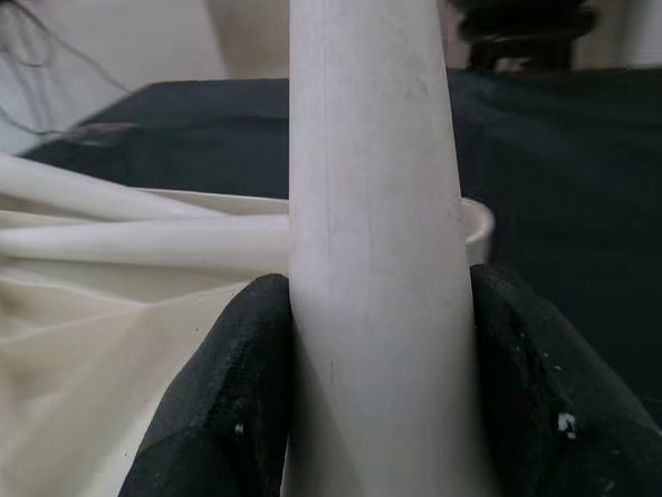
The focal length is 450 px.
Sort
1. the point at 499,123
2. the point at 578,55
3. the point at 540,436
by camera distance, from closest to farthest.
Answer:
the point at 540,436
the point at 499,123
the point at 578,55

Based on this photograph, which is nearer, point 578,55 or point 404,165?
point 404,165

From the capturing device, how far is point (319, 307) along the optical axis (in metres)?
0.079

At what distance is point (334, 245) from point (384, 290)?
1.2cm

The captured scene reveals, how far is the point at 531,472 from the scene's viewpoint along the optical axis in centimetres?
6.3

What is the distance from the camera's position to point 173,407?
0.062 metres

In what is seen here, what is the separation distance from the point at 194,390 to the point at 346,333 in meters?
0.026

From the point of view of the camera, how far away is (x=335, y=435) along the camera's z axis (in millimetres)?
75

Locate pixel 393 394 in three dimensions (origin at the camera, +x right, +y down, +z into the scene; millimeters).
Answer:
(10, 24, 73)

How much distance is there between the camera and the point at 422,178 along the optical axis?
8.0 centimetres

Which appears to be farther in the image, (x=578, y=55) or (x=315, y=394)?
(x=578, y=55)

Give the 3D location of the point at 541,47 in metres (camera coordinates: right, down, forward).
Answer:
(0.414, -0.394, 0.866)

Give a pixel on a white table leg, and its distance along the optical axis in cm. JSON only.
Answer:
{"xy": [374, 196], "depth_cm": 7.8}

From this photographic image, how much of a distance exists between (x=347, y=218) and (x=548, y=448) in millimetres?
45

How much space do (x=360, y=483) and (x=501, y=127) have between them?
0.441 metres

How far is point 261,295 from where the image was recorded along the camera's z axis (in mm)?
81

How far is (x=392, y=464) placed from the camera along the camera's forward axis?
2.84 inches

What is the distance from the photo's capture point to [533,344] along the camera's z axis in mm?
64
